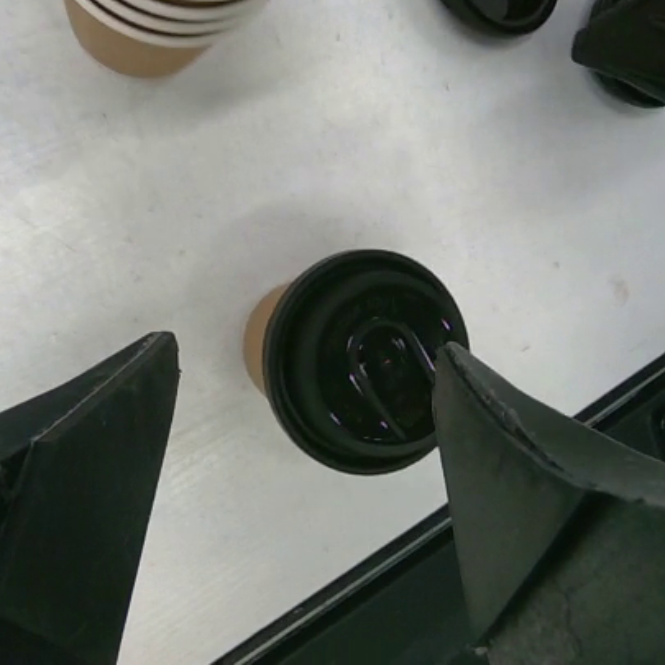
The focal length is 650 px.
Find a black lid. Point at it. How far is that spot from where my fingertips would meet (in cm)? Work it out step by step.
Where the fingertips would meet: pixel (303, 353), depth ~ 14.9 cm
Black lid: pixel (358, 327), depth ~ 24.4 cm
Forward = object depth - fingertip depth = 24.4 - 14.9 = 9.5 cm
Right of the fingertips ~ 1.8 cm
Down from the fingertips ~ 0.1 cm
Total distance = sqrt(forward**2 + right**2 + down**2) = sqrt(9.5**2 + 1.8**2 + 0.1**2) = 9.7 cm
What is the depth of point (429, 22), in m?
0.374
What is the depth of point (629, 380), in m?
0.427
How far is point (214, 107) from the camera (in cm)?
32.6
